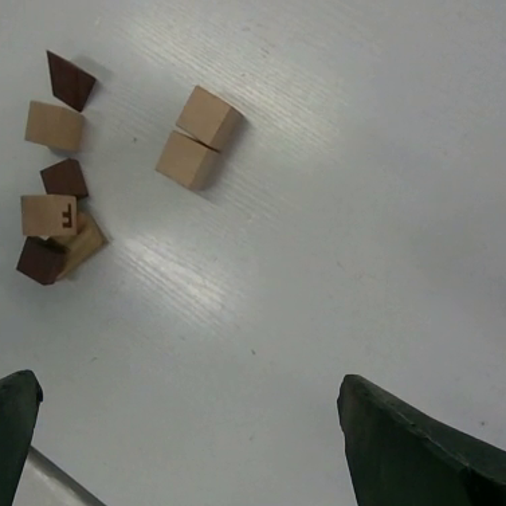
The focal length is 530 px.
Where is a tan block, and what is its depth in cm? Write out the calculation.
Position in the image: (55, 126)
Edges: (27, 121), (83, 132)
Span in pixels = √((83 − 27)² + (132 − 121)²) = 57 px
Physical span ≈ 4.1 cm
Distance from the camera = focal length × physical span / span in pixels = 530 × 4.1 / 57 = 38.1 cm
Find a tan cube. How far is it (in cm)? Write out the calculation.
Position in the image: (211, 120)
Edges: (185, 105), (232, 134)
Span in pixels = √((232 − 185)² + (134 − 105)²) = 55 px
Physical span ≈ 3.8 cm
Distance from the camera = focal length × physical span / span in pixels = 530 × 3.8 / 55 = 36.6 cm
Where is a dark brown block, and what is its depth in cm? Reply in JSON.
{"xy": [74, 85], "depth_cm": 39.1}
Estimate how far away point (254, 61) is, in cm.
36.4
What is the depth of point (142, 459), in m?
0.45
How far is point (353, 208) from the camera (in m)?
0.36
